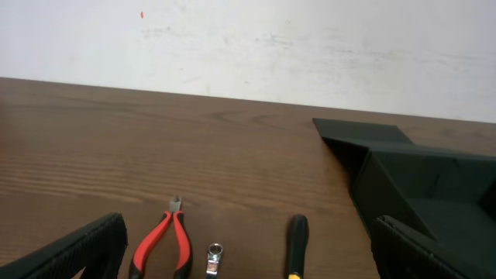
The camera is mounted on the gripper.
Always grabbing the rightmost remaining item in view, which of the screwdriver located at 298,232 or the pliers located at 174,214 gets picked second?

the pliers

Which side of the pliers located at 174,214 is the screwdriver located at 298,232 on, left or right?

right

